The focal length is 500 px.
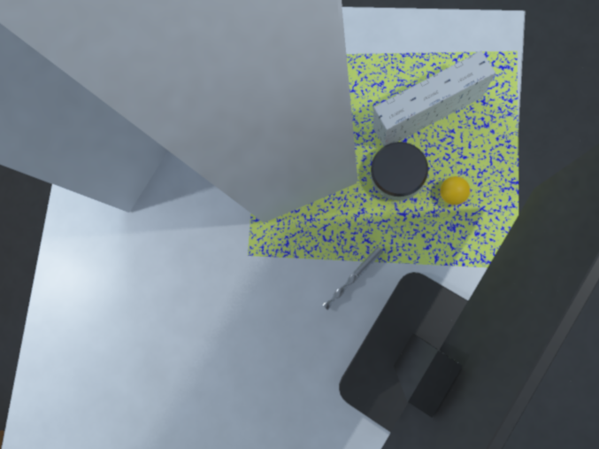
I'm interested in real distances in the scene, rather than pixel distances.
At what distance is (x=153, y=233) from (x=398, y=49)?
0.50m

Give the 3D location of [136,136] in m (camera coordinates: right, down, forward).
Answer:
(-0.242, -0.130, 0.732)

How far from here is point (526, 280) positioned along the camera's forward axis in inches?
16.65

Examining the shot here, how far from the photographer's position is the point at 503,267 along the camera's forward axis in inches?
21.36

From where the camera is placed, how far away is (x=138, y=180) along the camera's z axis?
798 mm

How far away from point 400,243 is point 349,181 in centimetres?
12.2

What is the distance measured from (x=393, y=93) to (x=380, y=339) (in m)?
0.39

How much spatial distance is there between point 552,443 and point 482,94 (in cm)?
121.6

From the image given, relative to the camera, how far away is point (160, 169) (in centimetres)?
83.3

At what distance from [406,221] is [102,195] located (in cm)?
46.0

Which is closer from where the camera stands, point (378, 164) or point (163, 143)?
point (163, 143)

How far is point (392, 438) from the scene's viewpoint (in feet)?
1.90

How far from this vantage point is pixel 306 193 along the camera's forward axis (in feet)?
2.37

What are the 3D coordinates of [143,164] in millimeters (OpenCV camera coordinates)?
(-249, -96, 787)

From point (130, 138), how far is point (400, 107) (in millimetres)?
392

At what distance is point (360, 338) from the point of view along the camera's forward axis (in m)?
0.74

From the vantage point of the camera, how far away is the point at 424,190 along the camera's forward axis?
2.514 ft

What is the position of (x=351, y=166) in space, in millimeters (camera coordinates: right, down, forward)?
(71, -79, 681)

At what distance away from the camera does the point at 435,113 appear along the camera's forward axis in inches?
29.10

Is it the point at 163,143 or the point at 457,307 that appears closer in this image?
the point at 163,143
